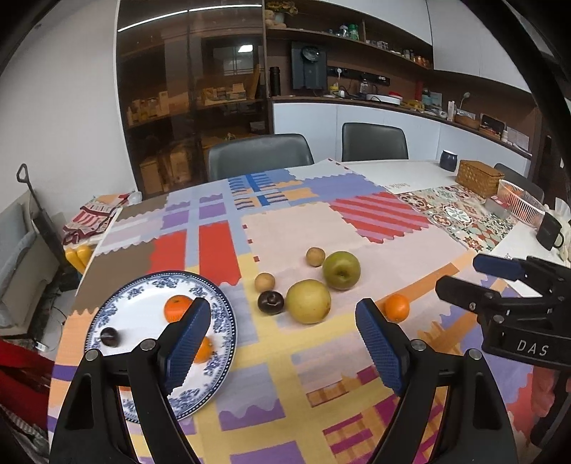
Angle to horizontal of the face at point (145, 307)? around 2°
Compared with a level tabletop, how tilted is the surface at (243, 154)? around 62°
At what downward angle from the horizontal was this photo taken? around 34°
